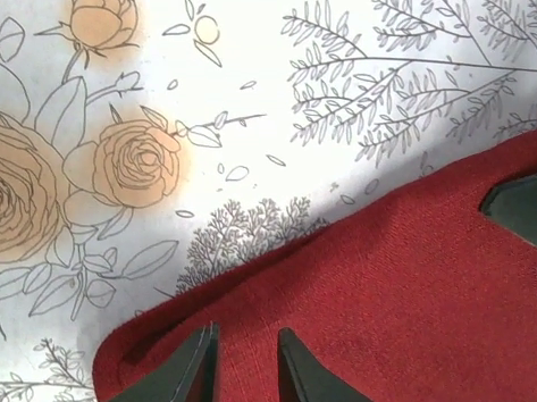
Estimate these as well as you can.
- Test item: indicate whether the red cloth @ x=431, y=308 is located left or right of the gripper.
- right
